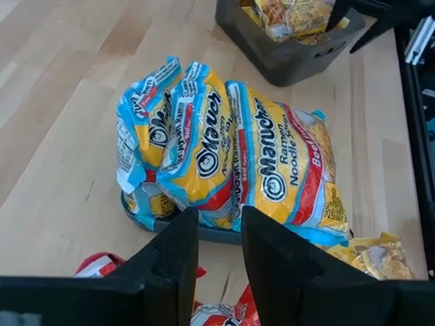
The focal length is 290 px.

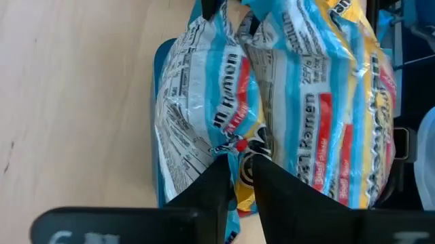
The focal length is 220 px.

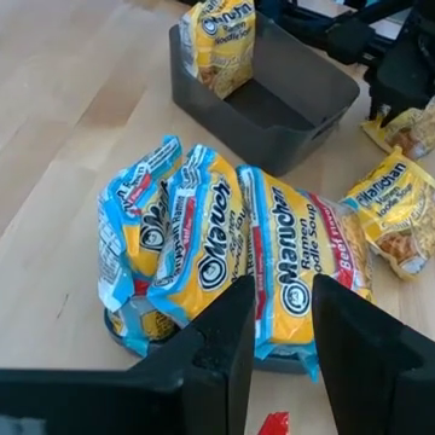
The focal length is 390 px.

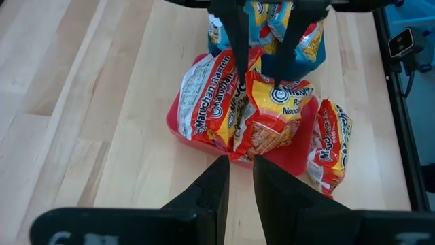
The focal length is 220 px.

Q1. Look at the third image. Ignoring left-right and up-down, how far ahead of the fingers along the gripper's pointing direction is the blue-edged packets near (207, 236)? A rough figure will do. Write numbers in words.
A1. four inches

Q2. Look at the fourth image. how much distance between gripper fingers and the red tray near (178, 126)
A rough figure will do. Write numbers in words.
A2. seven inches

